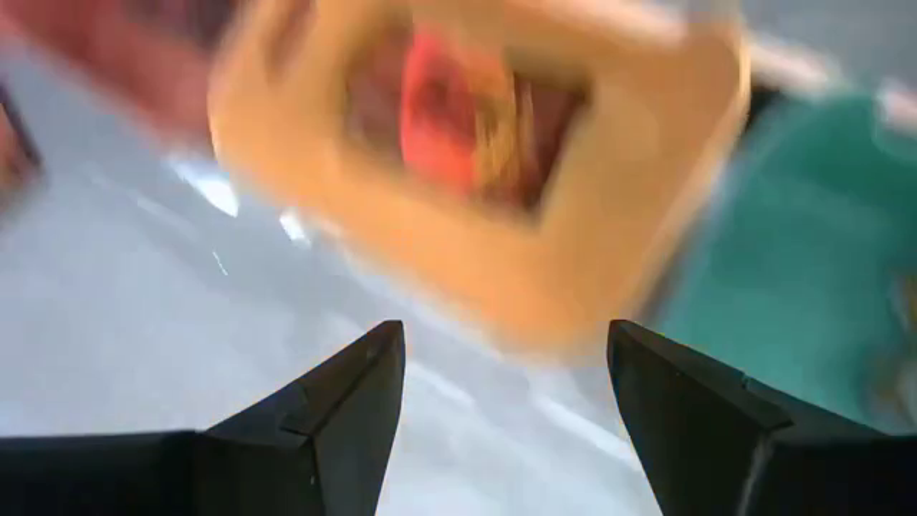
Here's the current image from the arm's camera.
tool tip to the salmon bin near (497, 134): 17.0 cm
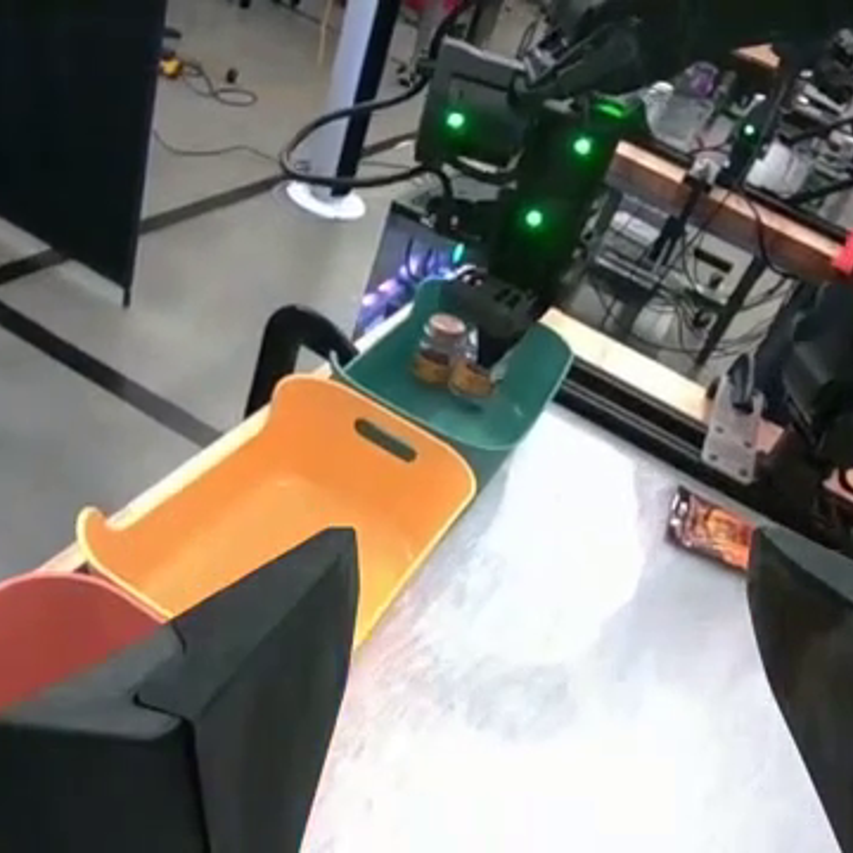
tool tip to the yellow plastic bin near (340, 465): 42.0 cm
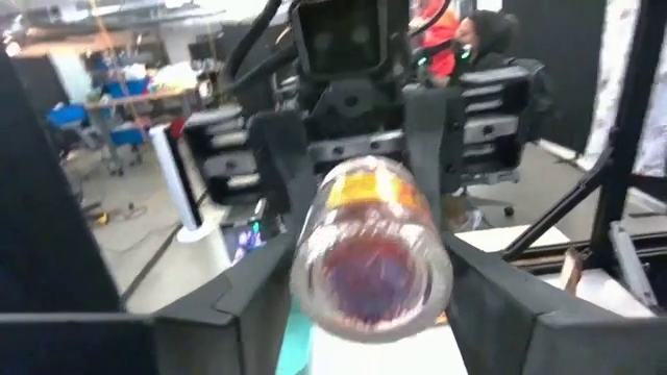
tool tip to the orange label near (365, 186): 2.9 cm
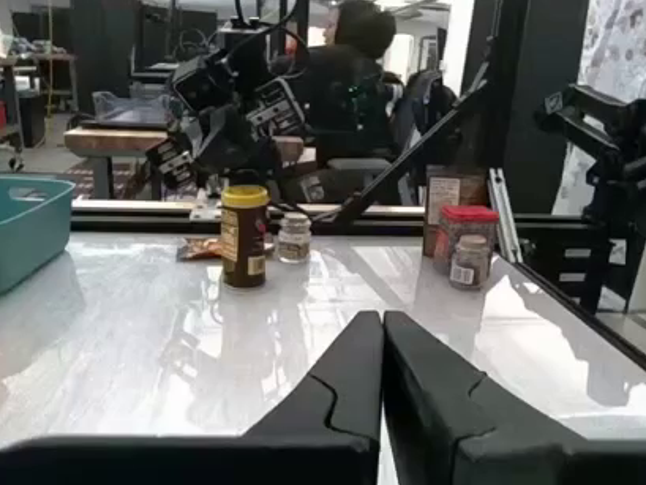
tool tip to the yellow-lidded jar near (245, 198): 44.4 cm
